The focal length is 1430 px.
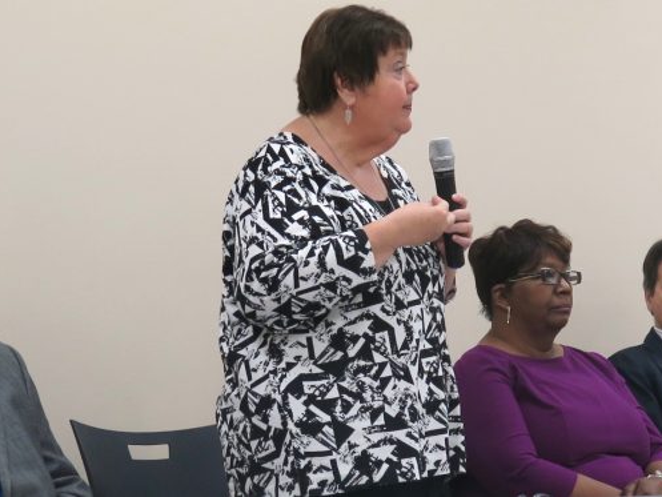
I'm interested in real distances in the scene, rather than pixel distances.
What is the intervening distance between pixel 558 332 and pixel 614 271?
565mm

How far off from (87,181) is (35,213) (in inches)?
5.8

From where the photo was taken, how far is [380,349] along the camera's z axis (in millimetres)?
2219

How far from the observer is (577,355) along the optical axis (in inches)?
151

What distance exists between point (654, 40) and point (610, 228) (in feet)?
2.06

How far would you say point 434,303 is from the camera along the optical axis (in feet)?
7.80

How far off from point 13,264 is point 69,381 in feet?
1.02

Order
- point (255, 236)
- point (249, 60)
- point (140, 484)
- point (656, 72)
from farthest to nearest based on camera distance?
point (656, 72) > point (249, 60) > point (140, 484) > point (255, 236)

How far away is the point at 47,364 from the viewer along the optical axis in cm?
344

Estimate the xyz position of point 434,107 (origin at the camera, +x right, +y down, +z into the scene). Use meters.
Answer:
(0.29, -0.40, 4.02)

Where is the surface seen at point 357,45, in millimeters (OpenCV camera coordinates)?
(44, -331, 2348)

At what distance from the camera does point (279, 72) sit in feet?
12.3

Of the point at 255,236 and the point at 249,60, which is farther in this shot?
the point at 249,60

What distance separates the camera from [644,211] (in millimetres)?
4431

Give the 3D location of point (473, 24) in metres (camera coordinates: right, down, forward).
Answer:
(0.41, -0.64, 4.10)

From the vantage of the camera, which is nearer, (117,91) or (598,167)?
(117,91)

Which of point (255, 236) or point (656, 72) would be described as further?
point (656, 72)

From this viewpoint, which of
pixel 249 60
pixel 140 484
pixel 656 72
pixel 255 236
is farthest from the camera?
pixel 656 72

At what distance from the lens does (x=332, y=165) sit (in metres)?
2.32

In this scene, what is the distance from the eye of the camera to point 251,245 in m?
2.20

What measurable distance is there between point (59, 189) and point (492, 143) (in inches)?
50.7

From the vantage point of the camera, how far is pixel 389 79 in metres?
2.35

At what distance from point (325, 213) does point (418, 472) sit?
1.38 ft
